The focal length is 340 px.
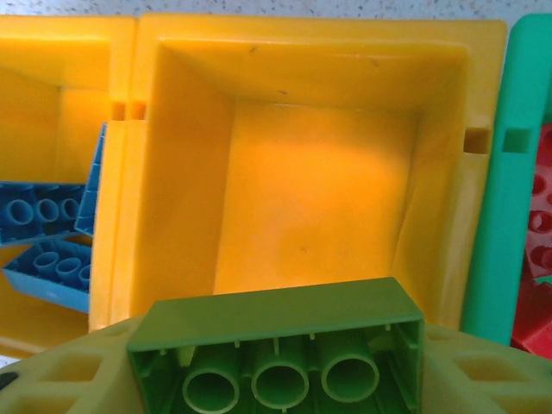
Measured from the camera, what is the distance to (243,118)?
0.190m

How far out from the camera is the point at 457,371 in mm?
62

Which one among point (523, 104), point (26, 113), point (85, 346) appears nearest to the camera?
point (85, 346)

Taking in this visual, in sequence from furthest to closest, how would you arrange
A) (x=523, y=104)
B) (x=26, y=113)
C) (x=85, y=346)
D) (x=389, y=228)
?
1. (x=26, y=113)
2. (x=389, y=228)
3. (x=523, y=104)
4. (x=85, y=346)

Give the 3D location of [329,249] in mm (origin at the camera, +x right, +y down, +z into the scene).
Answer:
(28, 21, 184)

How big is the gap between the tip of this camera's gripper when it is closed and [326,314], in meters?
0.026

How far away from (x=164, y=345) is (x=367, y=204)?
134mm

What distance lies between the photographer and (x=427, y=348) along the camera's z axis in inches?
2.83

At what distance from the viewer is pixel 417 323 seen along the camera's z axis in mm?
70

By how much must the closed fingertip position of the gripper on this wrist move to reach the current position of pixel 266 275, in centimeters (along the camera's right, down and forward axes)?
(-0.8, 0.2, 10.0)

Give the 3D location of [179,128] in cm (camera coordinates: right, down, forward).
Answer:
(-4.1, -3.4, 14.2)

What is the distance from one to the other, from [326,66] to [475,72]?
0.161ft

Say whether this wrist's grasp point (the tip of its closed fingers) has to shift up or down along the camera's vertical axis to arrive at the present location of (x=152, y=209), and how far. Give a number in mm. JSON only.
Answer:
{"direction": "up", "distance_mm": 35}

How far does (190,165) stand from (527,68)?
0.415 feet

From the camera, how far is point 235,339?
68 mm

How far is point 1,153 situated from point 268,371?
0.650ft

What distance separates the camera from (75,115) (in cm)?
21.5

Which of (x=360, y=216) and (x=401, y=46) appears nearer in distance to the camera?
(x=401, y=46)

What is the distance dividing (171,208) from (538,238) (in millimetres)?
157

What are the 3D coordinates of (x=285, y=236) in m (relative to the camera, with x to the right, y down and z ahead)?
(0.004, 0.015, 0.189)

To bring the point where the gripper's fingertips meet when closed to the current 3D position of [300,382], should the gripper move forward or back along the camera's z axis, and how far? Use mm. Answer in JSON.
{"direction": "back", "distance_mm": 18}

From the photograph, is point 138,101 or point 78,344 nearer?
point 78,344

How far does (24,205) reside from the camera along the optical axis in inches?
6.84

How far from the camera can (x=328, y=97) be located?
0.163 meters

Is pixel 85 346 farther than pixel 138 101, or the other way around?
pixel 138 101

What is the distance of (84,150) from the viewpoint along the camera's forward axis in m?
0.215

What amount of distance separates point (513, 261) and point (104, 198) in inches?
5.44
